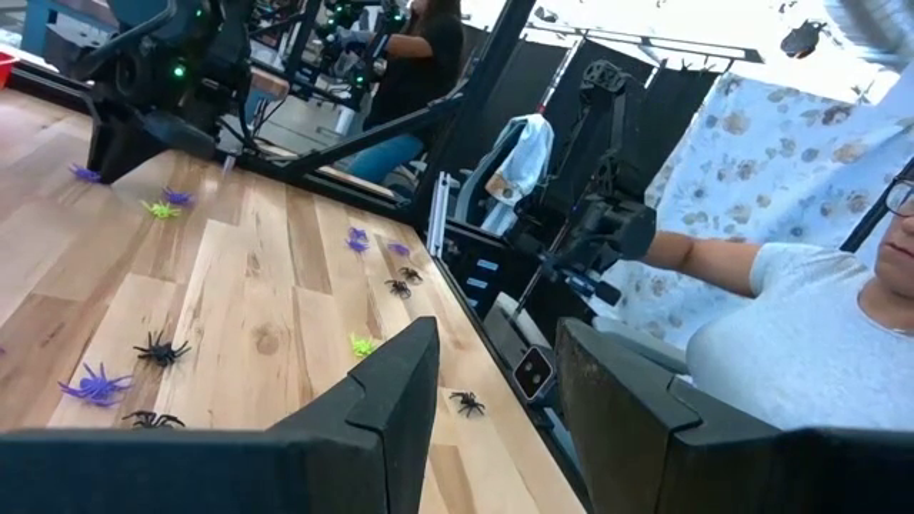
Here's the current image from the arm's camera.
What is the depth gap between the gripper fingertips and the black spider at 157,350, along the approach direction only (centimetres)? 18 cm
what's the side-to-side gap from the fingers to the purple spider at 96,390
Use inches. left 9 in
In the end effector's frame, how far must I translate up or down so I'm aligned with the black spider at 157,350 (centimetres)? down 11 cm
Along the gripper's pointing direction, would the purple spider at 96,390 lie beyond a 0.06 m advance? yes
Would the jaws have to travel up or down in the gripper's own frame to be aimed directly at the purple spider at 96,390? down
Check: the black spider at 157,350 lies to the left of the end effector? yes
